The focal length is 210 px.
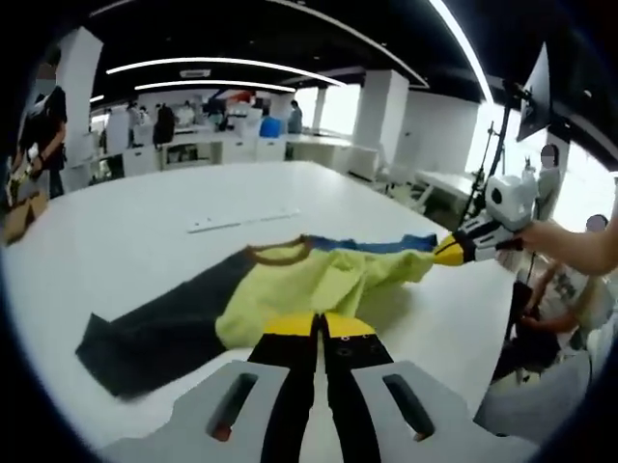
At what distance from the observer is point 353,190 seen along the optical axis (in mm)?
812

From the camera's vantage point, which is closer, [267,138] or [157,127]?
[157,127]

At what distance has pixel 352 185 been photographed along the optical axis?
0.875 meters

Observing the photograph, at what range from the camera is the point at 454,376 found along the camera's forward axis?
0.584 ft

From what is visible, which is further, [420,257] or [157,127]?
[157,127]

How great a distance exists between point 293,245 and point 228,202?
269mm

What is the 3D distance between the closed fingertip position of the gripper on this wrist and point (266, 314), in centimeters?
15.5

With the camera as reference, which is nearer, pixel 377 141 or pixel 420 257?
pixel 420 257

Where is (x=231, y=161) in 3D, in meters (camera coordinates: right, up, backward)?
(-0.948, 0.741, -2.043)

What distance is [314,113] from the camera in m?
5.313

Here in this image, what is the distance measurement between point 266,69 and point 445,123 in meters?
4.697

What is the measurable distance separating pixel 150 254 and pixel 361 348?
0.408 m

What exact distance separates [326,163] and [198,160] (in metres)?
2.796

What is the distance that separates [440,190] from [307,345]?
98.36 inches

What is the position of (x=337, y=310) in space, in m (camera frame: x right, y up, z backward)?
(0.014, -0.057, -0.135)

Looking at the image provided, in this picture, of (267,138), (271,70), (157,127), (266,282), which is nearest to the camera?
(266,282)

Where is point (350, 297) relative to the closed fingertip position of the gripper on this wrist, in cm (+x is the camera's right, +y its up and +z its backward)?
(2.7, -0.1, -2.0)

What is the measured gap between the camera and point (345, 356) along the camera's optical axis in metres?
0.070

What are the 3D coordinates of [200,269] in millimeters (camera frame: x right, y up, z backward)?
(-198, -69, -302)

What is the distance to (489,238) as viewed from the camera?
8.07 inches

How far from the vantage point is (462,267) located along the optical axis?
0.427m

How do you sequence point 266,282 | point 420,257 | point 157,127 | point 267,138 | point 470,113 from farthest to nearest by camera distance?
point 470,113 → point 267,138 → point 157,127 → point 266,282 → point 420,257

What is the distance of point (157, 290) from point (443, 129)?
4.816 metres

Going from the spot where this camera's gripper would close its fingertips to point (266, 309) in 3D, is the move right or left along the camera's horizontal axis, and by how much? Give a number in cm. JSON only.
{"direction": "left", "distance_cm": 6.6}

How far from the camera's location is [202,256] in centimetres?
33.3

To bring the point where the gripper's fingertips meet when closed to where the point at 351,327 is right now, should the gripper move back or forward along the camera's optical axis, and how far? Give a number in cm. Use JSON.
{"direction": "back", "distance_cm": 3.0}

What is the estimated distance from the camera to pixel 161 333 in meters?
0.175
